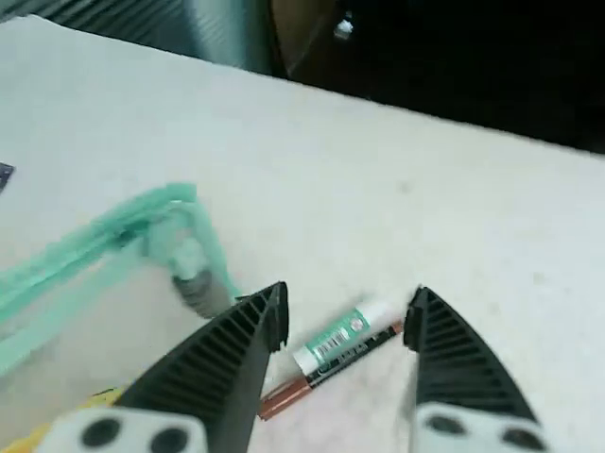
A string stretched from the spot at (504, 119) to the brown pen at (346, 359) would measure 45.2 cm.
Between the spot at (407, 425) and the spot at (139, 156), the distance is 35.9 cm.
In this image, the depth of the spot at (60, 91) is roughly 51.4 cm.
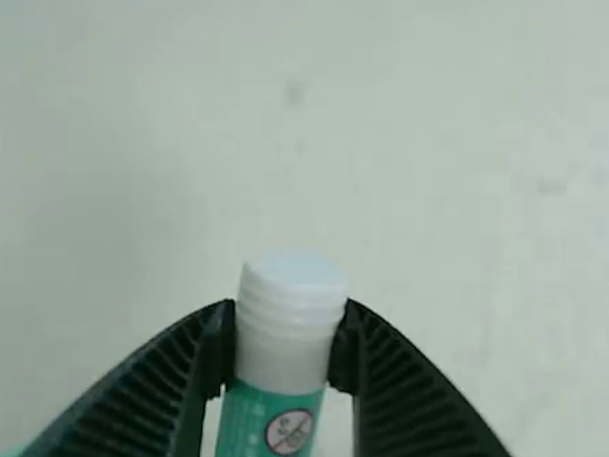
A string stretched from the spot at (532, 22) to the glue stick at (279, 401) would measure 25.8 cm.
Between the spot at (392, 392) and the spot at (15, 350), the distance is 27.6 cm.
In this image, the depth of the spot at (540, 294) is roughly 28.6 cm.
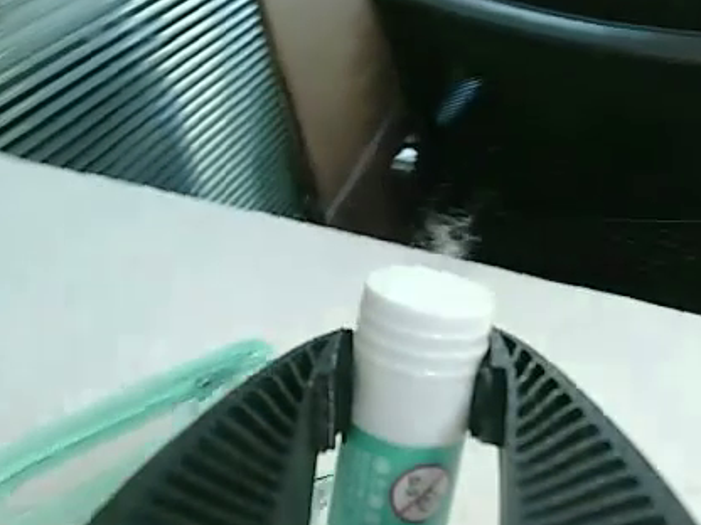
A string stretched from the black chair at (634, 160) to the green glue stick at (412, 413) would measure 67.3 cm.
Between the spot at (277, 397) and the spot at (654, 162), the distance is 69.0 cm.
In this image, the depth of the black chair at (634, 160) is roughly 73.1 cm.
